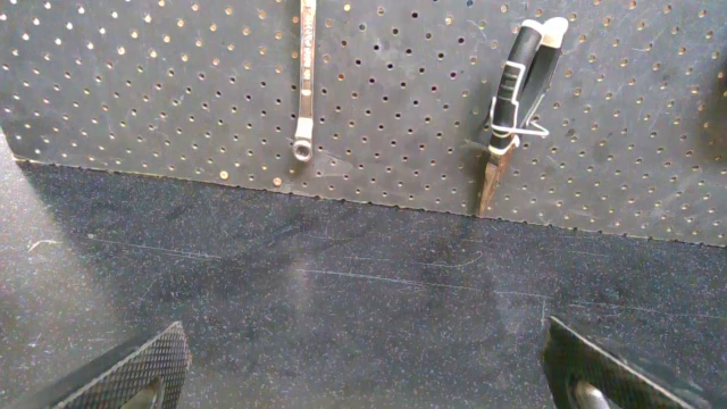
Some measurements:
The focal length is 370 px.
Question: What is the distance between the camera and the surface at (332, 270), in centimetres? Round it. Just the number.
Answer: 29

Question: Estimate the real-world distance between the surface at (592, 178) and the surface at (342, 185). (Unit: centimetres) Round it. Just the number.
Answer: 23

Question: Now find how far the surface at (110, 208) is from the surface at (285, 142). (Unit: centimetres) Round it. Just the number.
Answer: 16

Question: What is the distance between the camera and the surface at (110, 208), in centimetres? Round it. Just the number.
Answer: 32

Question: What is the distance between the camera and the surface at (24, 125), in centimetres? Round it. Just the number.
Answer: 34

